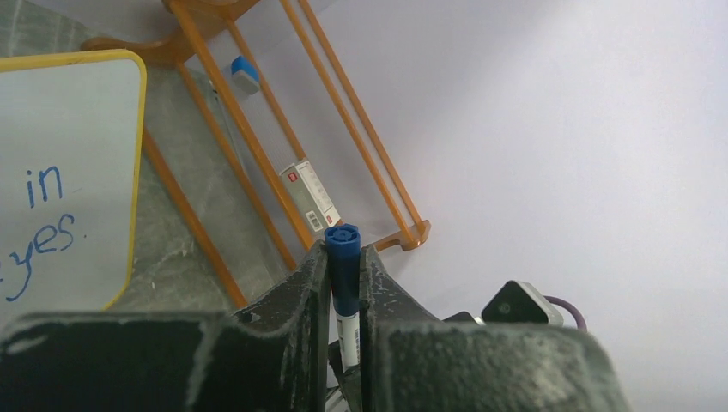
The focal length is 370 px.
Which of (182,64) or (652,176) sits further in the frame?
(182,64)

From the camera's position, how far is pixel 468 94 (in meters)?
0.647

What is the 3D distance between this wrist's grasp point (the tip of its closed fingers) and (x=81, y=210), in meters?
0.277

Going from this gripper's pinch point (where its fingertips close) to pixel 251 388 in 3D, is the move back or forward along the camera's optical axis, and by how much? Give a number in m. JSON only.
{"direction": "back", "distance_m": 0.110}

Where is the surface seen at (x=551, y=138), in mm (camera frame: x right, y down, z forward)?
(308, -114, 602)

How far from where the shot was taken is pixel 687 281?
54.3 cm

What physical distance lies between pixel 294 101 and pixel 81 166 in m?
0.518

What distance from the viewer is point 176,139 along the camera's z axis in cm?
63.4

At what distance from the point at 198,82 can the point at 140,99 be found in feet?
1.510

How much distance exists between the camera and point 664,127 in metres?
0.548

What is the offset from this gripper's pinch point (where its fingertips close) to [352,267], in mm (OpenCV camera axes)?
(3, 1, -31)

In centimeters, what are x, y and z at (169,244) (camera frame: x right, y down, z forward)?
(-28.1, 5.2, 53.6)

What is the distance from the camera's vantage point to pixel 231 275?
1.920 feet

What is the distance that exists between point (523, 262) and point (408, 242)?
0.214 meters

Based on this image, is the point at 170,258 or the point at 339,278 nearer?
the point at 339,278

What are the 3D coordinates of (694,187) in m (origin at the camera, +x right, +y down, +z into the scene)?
(0.486, -0.031, 0.537)

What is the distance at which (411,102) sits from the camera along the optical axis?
2.244ft

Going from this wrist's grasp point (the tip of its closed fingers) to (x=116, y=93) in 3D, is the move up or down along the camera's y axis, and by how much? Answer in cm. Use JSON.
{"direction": "up", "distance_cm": 10.8}

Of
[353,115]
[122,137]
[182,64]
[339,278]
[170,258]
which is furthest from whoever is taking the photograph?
[182,64]

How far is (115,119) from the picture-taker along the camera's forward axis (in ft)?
0.989

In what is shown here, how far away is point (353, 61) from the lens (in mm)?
724

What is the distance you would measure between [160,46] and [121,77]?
1.328 feet

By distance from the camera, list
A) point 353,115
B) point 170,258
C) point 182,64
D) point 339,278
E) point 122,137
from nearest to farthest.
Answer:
1. point 339,278
2. point 122,137
3. point 170,258
4. point 353,115
5. point 182,64

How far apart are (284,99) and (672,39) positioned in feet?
2.173

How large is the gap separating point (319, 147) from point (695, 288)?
658 mm

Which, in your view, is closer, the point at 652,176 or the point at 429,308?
the point at 652,176

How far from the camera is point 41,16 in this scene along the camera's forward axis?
1.685 ft
